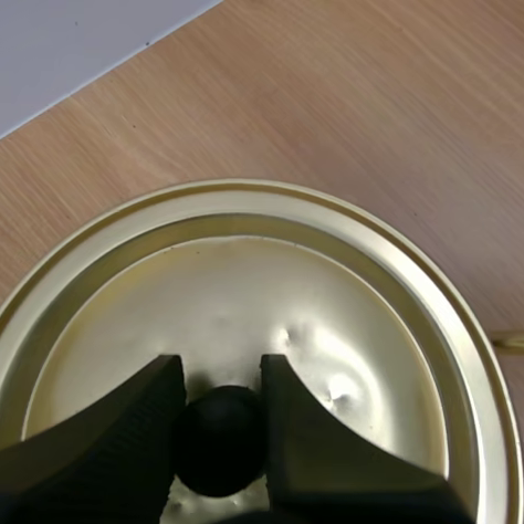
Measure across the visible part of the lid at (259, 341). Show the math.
Physical span ~ 16.0 cm
Edges: (0, 312), (497, 369)
Span in the image = sqrt((497 - 0)**2 + (369 - 312)**2) = 500 px
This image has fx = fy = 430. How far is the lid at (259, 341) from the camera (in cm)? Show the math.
Depth = focal length * physical span / span in the image = 430 * 16.0 / 500 = 13.8 cm
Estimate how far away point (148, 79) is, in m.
0.256
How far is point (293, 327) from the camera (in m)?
0.141
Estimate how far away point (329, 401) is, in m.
0.132
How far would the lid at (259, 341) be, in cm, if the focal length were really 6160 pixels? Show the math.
Depth = focal length * physical span / span in the image = 6160 * 16.0 / 500 = 197.1 cm
